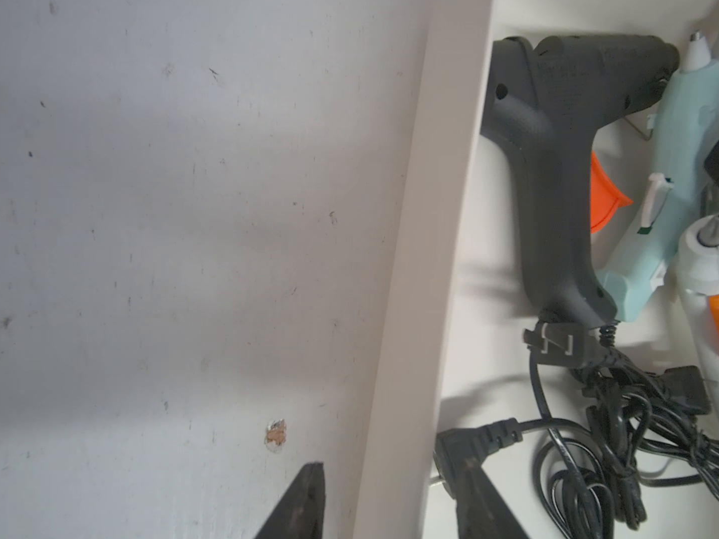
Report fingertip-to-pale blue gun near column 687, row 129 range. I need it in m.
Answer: 0.229 metres
